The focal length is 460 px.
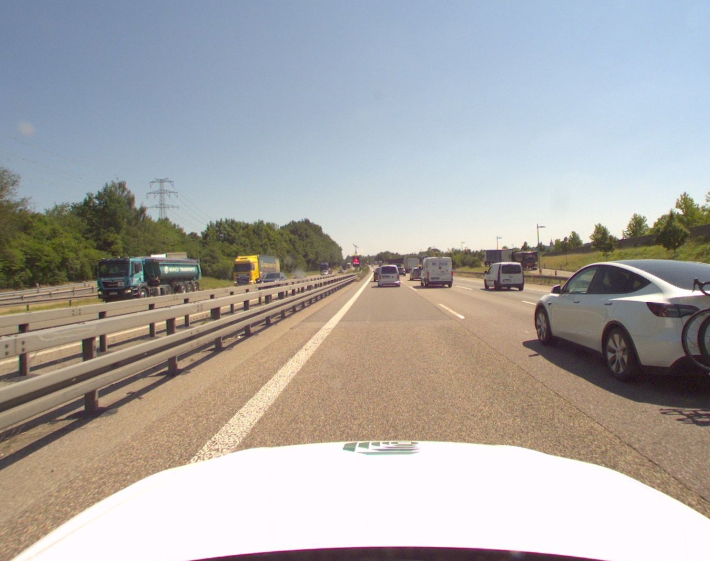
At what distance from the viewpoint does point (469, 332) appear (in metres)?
10.6

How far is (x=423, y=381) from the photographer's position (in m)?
6.26

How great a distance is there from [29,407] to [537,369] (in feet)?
20.0

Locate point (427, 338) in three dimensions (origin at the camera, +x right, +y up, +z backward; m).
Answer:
(1.61, -1.24, -10.03)

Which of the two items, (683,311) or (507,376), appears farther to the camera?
(507,376)

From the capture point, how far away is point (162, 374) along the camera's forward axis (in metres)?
7.02

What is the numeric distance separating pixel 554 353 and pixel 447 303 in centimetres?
1141

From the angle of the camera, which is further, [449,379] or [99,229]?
[99,229]

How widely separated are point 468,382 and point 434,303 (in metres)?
13.6

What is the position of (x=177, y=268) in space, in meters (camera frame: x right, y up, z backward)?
(-13.79, 1.01, -37.08)

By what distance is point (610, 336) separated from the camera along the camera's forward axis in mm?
6284

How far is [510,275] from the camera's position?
27.4 m

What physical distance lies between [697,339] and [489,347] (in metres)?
4.23

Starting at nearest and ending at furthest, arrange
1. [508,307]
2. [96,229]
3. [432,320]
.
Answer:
[432,320]
[508,307]
[96,229]

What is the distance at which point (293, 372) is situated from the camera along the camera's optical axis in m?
6.95

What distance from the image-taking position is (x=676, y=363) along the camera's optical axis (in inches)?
190

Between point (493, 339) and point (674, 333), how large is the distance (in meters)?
4.86

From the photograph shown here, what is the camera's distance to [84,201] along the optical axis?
267ft

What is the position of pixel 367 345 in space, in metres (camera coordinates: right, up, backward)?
(0.29, -1.27, -9.23)

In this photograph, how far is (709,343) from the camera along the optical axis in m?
4.59

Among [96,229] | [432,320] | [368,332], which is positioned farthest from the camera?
[96,229]

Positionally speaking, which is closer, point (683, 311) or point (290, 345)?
point (683, 311)

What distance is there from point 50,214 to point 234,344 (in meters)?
82.8
